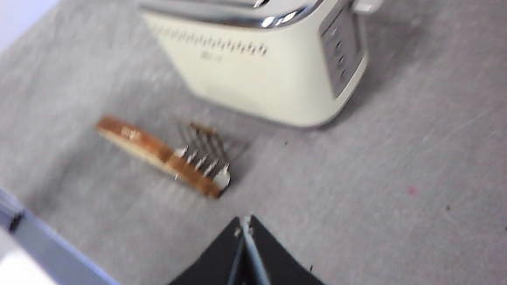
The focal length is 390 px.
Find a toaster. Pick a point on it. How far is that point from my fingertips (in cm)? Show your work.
Where the fingertips would meet: at (247, 245), depth ≈ 12.3 cm
Toaster: at (255, 25), depth ≈ 37.1 cm
Forward = object depth - fingertip depth = 37.1 - 12.3 = 24.8 cm
Right of the fingertips ≈ 0.9 cm
Down from the fingertips ≈ -14.7 cm
Total distance = sqrt(forward^2 + right^2 + down^2) = sqrt(24.8^2 + 0.9^2 + (-14.7)^2) = 28.8 cm
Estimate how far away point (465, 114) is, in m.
0.442
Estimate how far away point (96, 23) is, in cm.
83.7
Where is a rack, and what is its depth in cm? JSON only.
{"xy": [207, 156], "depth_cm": 52.8}
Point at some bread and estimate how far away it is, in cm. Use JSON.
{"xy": [155, 153], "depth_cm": 39.1}
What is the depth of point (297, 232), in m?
0.429
